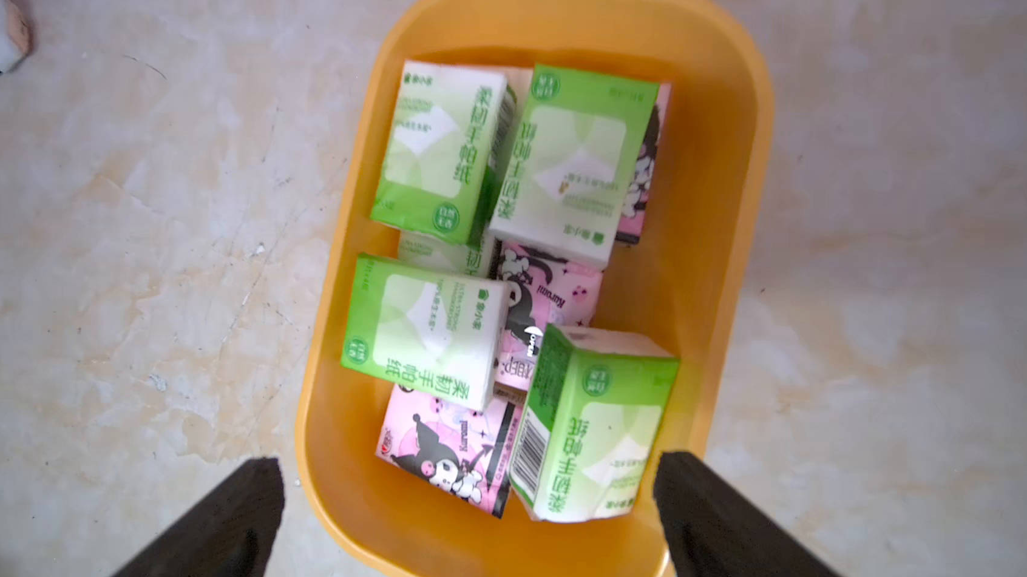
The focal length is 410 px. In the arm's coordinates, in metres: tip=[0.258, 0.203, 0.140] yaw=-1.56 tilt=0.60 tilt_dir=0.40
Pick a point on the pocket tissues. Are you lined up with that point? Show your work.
Pocket tissues: at (444, 151)
Where the gripper would land if lowered vertically: (517, 390)
Error right in the image ~ -0.029 m
Error up in the image ~ 0.103 m
Image right, in the arm's axes = (cos(yaw), sin(yaw)) = (cos(-1.56), sin(-1.56)) = (0.011, -1.000)
Image up, in the arm's axes = (-sin(yaw), cos(yaw)) = (1.000, 0.011)
Move = error right * image right + error up * image up = -0.029 * (0.011, -1.000) + 0.103 * (1.000, 0.011) = (0.103, 0.030) m
New position = tip + move = (0.258, 0.203) + (0.103, 0.030) = (0.361, 0.233) m
Length of the move = sqrt(0.103**2 + 0.030**2) = 0.107 m
Lined up (within 0.02 m)? 0.107 >= 0.02, so no
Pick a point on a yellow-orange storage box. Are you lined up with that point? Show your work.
Yellow-orange storage box: at (748, 151)
Where the gripper would land if lowered vertically: (517, 390)
Error right in the image ~ 0.092 m
Error up in the image ~ 0.095 m
Image right, in the arm's axes = (cos(yaw), sin(yaw)) = (cos(-1.56), sin(-1.56)) = (0.011, -1.000)
Image up, in the arm's axes = (-sin(yaw), cos(yaw)) = (1.000, 0.011)
Move = error right * image right + error up * image up = 0.092 * (0.011, -1.000) + 0.095 * (1.000, 0.011) = (0.096, -0.091) m
New position = tip + move = (0.258, 0.203) + (0.096, -0.091) = (0.354, 0.112) m
Length of the move = sqrt(0.096**2 + (-0.091)**2) = 0.132 m
Lined up (within 0.02 m)? 0.132 >= 0.02, so no
